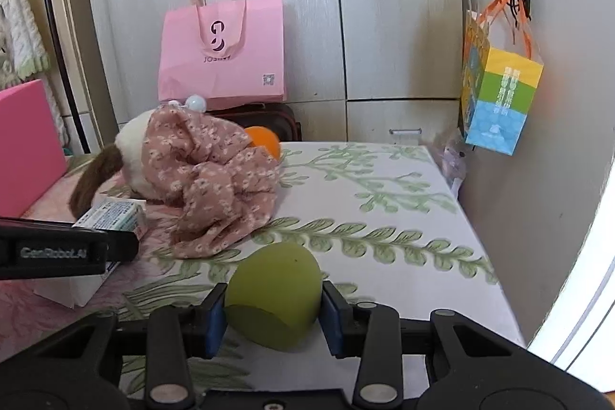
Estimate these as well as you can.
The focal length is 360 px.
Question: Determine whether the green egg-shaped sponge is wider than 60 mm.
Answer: no

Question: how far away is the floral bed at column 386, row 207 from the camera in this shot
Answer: 239 mm

